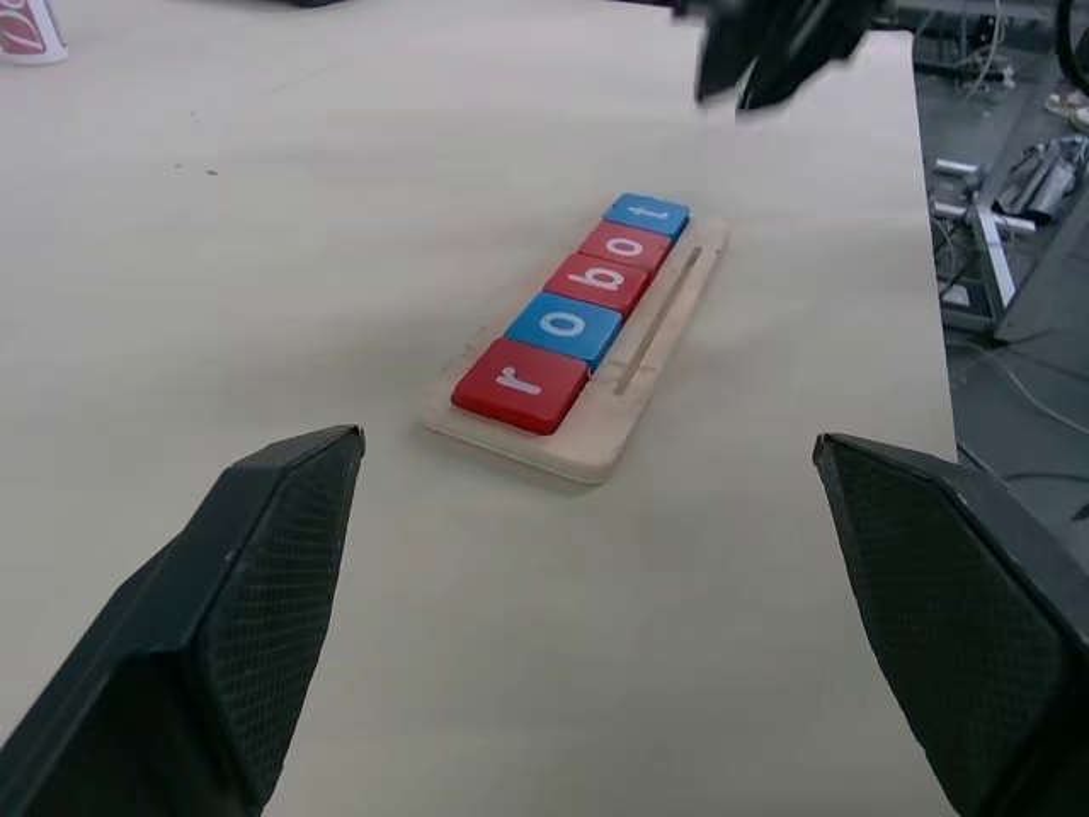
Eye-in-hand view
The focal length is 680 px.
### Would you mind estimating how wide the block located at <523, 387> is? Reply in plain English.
The block located at <523, 387>: about 33 mm.

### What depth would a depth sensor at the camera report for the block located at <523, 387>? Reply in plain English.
201 mm or so.

